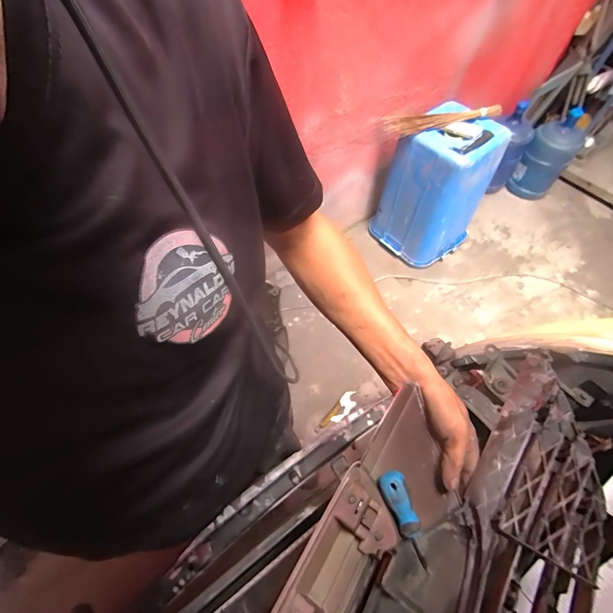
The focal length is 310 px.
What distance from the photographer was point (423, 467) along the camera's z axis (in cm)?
36.4

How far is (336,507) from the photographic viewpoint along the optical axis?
322 millimetres

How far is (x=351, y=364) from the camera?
1.411 meters

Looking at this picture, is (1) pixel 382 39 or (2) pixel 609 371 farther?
(1) pixel 382 39

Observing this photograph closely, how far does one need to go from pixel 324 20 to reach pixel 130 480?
3.997 feet

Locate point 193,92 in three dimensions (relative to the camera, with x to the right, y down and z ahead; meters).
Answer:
(-0.065, -0.124, 0.181)

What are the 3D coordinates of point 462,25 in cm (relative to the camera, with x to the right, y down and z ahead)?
(62.5, -112.6, 125.6)

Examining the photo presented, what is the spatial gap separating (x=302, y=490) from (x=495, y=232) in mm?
1664

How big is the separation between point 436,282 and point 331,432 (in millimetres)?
1178

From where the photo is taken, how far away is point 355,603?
12.70 inches

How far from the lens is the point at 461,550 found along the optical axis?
33.2 centimetres

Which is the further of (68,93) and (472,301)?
(472,301)

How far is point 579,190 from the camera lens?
1.864m

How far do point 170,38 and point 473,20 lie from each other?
1.685 metres

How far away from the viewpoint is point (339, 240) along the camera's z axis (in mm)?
415

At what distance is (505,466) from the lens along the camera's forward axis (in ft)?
1.103

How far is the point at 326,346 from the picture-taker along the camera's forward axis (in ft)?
4.917

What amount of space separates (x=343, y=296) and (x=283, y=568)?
14.77 inches

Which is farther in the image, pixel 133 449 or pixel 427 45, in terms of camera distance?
pixel 427 45

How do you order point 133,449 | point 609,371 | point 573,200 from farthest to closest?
1. point 573,200
2. point 609,371
3. point 133,449

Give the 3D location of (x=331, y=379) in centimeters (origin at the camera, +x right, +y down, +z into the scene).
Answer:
(11.1, 32.2, 139.1)

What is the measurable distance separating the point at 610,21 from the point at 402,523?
256.7 cm

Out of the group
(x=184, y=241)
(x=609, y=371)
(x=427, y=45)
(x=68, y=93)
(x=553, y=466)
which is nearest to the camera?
(x=68, y=93)
